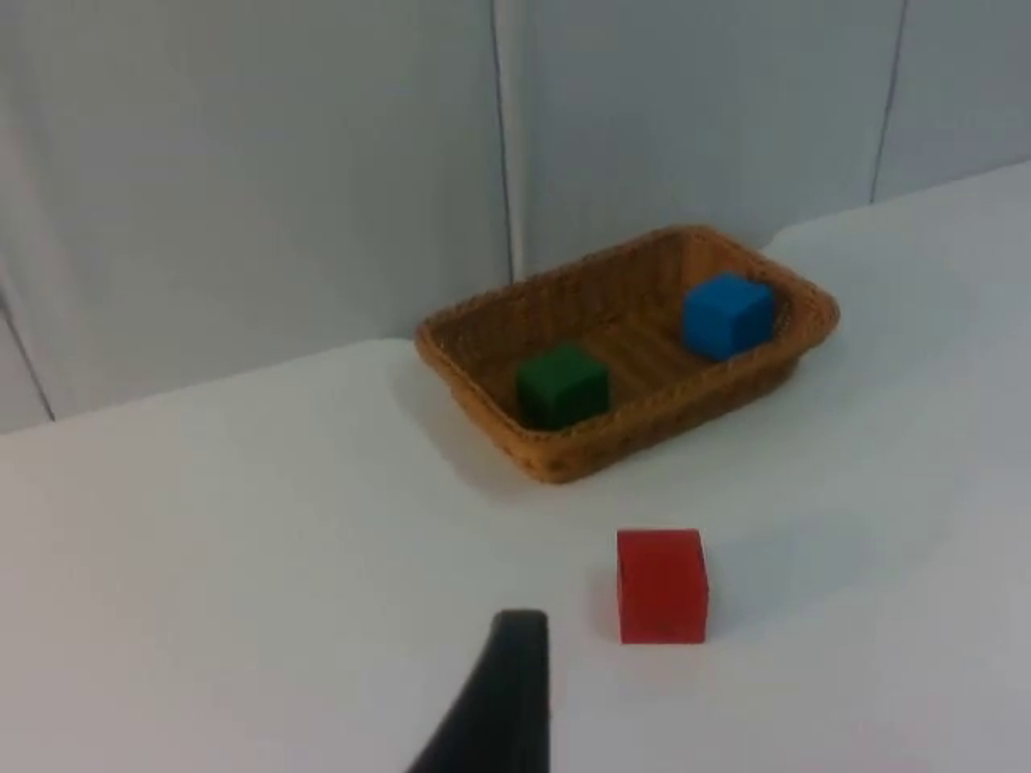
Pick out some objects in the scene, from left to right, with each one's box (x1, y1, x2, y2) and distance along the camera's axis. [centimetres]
brown wicker basket: [416, 227, 839, 483]; 84.8 cm
green cube: [517, 343, 611, 432]; 68.9 cm
red cube: [617, 530, 709, 644]; 55.9 cm
blue cube: [681, 274, 776, 361]; 75.4 cm

